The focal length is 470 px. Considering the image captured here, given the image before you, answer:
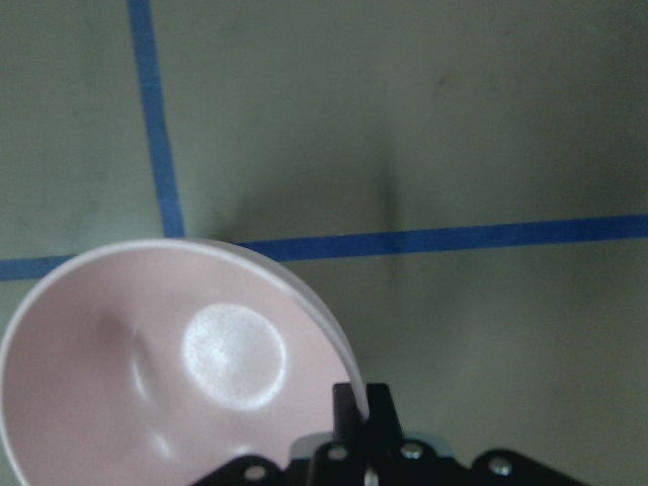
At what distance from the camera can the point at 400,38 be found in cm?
19.6

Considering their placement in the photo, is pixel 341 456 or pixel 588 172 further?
pixel 588 172

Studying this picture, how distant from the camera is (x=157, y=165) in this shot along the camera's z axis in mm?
211

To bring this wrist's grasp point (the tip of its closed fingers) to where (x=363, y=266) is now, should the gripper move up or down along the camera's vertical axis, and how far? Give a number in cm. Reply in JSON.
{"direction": "up", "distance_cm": 4.8}

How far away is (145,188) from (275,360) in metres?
0.097

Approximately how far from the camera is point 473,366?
0.212 metres

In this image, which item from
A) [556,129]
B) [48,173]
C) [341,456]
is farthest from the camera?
[48,173]

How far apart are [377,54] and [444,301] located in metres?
0.110

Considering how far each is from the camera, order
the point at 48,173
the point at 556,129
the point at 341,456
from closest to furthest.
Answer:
1. the point at 341,456
2. the point at 556,129
3. the point at 48,173

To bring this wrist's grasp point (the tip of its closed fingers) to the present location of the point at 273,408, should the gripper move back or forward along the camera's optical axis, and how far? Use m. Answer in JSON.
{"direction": "forward", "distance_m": 0.040}

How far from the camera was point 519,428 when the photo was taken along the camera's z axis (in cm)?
21.4

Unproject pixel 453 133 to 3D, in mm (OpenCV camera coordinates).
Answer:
(54, -47, 199)

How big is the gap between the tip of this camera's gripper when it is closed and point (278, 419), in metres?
0.052

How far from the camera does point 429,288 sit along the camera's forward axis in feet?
0.685

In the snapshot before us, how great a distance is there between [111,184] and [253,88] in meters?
0.078

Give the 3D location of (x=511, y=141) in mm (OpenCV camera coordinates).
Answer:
(79, -44, 198)

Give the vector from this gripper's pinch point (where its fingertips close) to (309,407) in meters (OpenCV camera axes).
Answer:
(-0.019, 0.008, 0.029)

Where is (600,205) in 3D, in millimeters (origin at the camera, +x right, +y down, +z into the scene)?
(117, -17, 198)

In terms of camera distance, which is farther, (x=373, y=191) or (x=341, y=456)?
(x=373, y=191)

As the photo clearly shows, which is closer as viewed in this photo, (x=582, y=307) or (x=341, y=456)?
(x=341, y=456)

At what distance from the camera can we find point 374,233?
0.682ft

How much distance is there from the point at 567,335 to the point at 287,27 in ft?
0.591

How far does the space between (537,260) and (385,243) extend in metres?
0.066

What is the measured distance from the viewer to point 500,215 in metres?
0.202

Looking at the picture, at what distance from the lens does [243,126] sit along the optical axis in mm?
206

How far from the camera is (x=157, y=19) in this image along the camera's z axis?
20.2cm

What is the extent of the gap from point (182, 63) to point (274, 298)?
0.361ft
